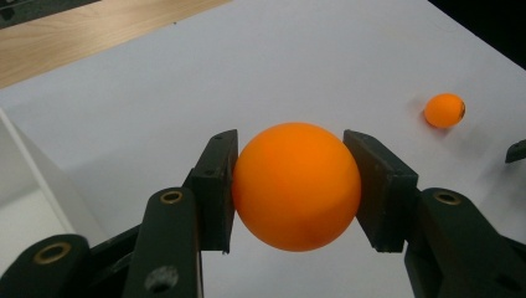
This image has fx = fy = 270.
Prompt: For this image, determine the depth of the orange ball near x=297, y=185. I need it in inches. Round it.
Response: That's 3 in.

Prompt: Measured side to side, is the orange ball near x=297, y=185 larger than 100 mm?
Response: No.

